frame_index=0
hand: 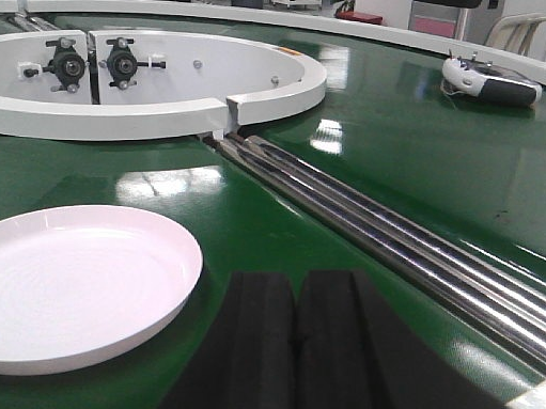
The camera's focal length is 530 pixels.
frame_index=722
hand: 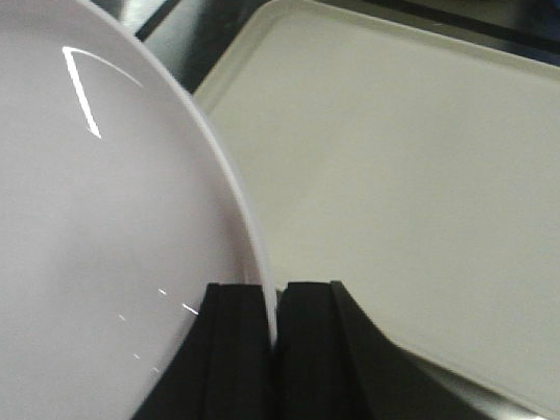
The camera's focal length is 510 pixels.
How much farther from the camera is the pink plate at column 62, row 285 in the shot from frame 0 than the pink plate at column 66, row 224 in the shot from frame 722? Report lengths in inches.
8.9 inches

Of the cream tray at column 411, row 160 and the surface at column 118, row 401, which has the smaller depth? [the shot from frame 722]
The surface at column 118, row 401

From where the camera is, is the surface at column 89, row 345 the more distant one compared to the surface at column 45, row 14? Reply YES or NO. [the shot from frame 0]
NO

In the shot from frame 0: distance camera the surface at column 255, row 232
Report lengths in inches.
18.8 inches

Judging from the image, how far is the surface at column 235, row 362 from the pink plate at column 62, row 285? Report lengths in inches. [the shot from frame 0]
13.2 inches

